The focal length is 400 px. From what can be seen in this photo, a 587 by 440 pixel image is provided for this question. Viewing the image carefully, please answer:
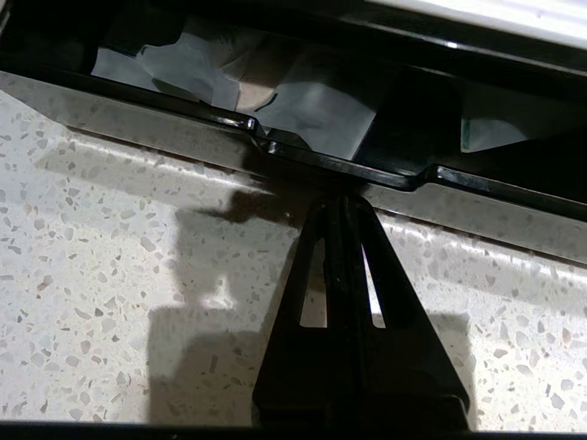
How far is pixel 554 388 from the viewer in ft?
0.43

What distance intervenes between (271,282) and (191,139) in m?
0.06

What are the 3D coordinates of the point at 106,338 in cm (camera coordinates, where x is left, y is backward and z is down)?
(6.7, -14.4, 4.3)

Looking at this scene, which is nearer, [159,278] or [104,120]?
[104,120]

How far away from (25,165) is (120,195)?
40mm

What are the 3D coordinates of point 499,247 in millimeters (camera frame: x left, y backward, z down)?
(-75, -141, 10)

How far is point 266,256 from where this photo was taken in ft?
0.48

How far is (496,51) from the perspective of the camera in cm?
8.9

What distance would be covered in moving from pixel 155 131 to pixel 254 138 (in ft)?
0.12

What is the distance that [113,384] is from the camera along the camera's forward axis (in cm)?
14.1

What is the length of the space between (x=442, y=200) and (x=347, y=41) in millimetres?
47

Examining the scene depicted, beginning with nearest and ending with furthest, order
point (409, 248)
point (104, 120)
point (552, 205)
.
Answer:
point (552, 205) < point (104, 120) < point (409, 248)

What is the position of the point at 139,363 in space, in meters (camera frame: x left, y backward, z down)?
(0.055, -0.142, 0.051)

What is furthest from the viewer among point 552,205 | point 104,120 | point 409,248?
point 409,248

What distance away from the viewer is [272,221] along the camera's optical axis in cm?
14.9

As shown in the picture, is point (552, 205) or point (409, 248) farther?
point (409, 248)

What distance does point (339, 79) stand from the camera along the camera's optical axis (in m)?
0.13

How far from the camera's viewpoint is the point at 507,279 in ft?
0.46

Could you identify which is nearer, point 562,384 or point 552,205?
point 552,205

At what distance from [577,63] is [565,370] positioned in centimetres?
10.2

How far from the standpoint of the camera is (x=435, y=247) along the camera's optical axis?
0.470ft

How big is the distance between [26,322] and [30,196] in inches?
1.88

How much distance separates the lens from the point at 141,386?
14.0 cm
